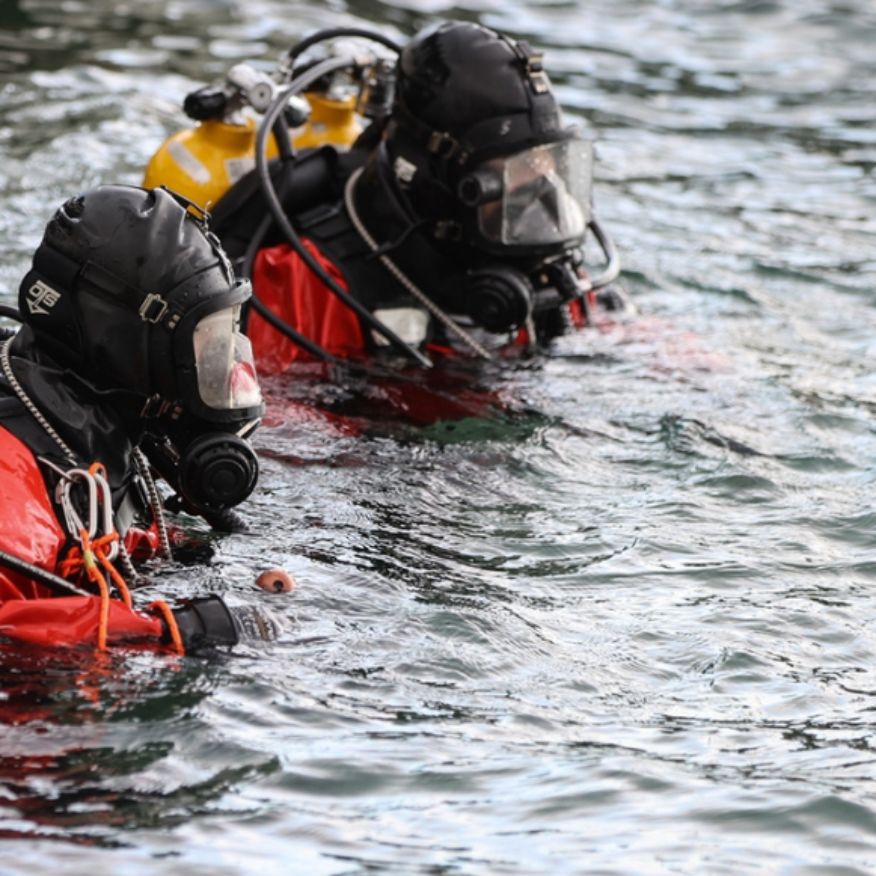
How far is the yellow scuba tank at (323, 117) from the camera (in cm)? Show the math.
Edges: (291, 130), (362, 129)
Physical span ≈ 28.6 cm
Span in pixels = √((362 − 291)² + (130 − 129)²) = 71 px
Focal length ≈ 3120 px
Distance from the camera = focal length × physical span ÷ span in pixels = 3120 × 28.6 ÷ 71 = 1256.8 cm
